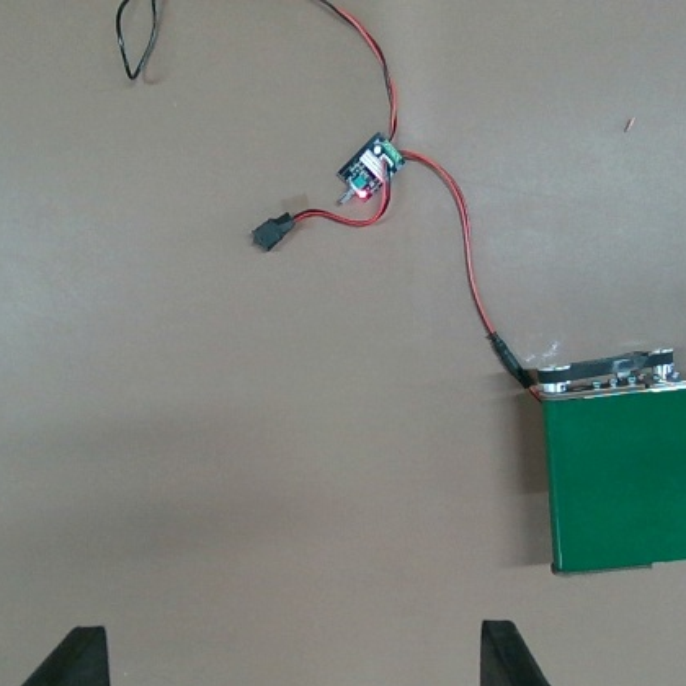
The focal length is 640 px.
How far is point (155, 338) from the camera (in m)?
0.58
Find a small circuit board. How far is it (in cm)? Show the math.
Location: (374, 164)
Opposite edges: (340, 198), (393, 145)
Span in the image = sqrt((393 - 340)^2 + (198 - 145)^2) = 75 px
Physical span: about 6.3 cm
Depth = focal length * physical span / span in the image = 640 * 6.3 / 75 = 53.8 cm
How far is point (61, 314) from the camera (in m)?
0.58
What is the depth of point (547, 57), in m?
0.54
